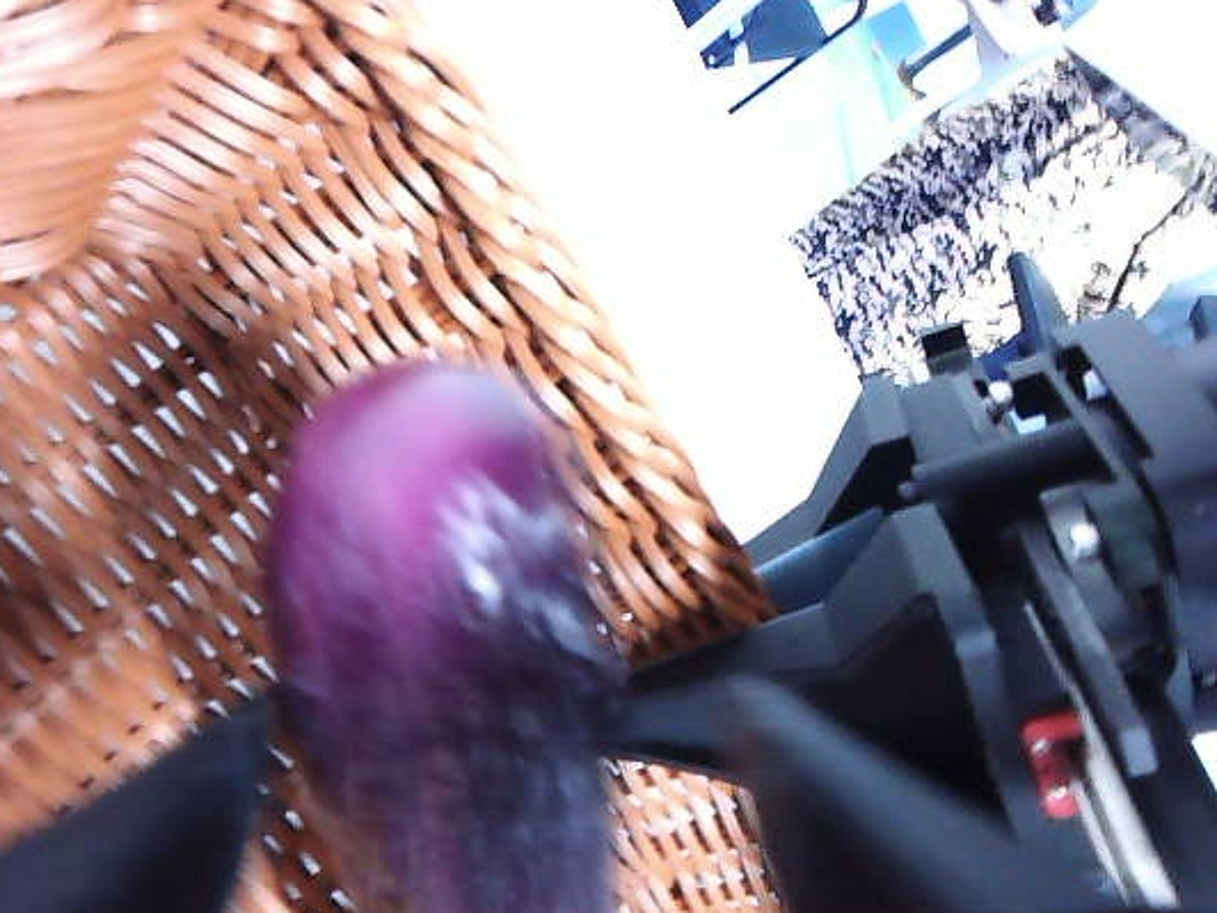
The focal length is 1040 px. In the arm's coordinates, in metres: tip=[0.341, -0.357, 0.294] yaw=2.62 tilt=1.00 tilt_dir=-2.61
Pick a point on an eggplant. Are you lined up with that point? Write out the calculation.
Eggplant: at (444, 804)
Going straight down, the gripper lands at: (503, 714)
Error right in the picture ≈ -0.007 m
Error up in the picture ≈ -0.012 m
Picture right, in the arm's axes = (cos(yaw), sin(yaw)) = (cos(2.62), sin(2.62)) = (-0.867, 0.498)
Picture up, in the arm's axes = (-sin(yaw), cos(yaw)) = (-0.498, -0.867)
Move = error right × picture right + error up × picture up = -0.007 × (-0.867, 0.498) + (-0.012) × (-0.498, -0.867) = (0.012, 0.007) m
Target = tip + move = (0.341, -0.357) + (0.012, 0.007) = (0.353, -0.350) m
Length of the move = √(0.012² + 0.007²) = 0.014 m
Lined up (within 0.02 m)? 0.014 < 0.02, so yes
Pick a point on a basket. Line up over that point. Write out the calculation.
Basket: at (56, 506)
Going straight down, the gripper lands at: (503, 714)
Error right in the picture ≈ -0.035 m
Error up in the picture ≈ 0.062 m
Picture right, in the arm's axes = (cos(yaw), sin(yaw)) = (cos(2.62), sin(2.62)) = (-0.867, 0.498)
Picture up, in the arm's axes = (-sin(yaw), cos(yaw)) = (-0.498, -0.867)
Move = error right × picture right + error up × picture up = -0.035 × (-0.867, 0.498) + 0.062 × (-0.498, -0.867) = (-0.001, -0.071) m
Target = tip + move = (0.341, -0.357) + (-0.001, -0.071) = (0.340, -0.428) m
Length of the move = √((-0.001)² + (-0.071)²) = 0.071 m
Already lined up (within 0.02 m)? 0.071 ≥ 0.02, so no
